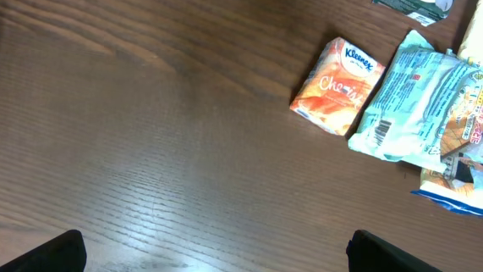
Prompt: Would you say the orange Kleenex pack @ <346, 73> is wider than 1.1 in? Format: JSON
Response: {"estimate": true}

